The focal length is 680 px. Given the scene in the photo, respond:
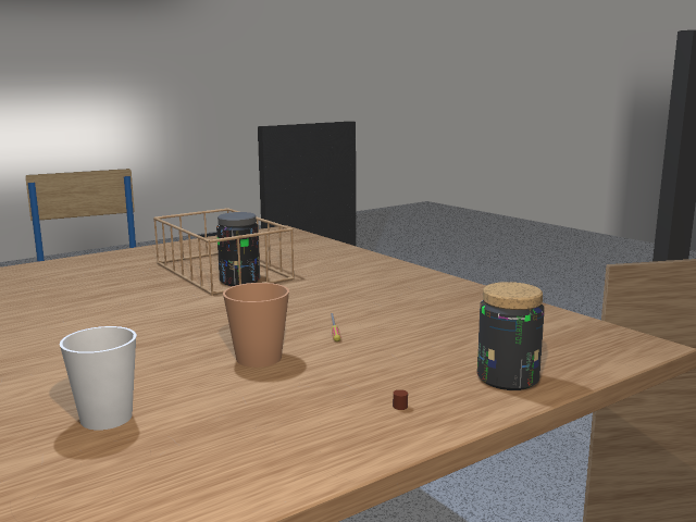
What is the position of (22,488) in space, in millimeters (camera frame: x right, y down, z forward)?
(-305, 213, 623)

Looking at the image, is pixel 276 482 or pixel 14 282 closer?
pixel 276 482

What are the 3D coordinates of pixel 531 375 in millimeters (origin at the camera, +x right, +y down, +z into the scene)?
(217, 137, 830)

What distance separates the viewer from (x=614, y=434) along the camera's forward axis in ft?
5.50

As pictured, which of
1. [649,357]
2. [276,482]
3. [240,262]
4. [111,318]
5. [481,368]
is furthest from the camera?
[240,262]

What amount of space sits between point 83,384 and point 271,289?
304mm

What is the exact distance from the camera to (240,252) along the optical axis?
124.0 cm

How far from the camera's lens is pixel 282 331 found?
90.5 cm

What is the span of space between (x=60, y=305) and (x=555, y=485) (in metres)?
1.58

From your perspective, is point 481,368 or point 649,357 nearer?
point 481,368

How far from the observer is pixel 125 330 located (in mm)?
766

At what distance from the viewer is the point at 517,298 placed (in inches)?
31.69

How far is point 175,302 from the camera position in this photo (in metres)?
1.17

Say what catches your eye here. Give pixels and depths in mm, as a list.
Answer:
- cup [101, 374]: 709 mm
- jar [231, 249]: 1238 mm

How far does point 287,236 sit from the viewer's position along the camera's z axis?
65.97 inches

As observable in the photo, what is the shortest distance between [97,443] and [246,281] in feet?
1.90

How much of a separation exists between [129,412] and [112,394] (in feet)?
0.14

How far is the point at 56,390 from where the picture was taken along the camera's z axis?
826mm
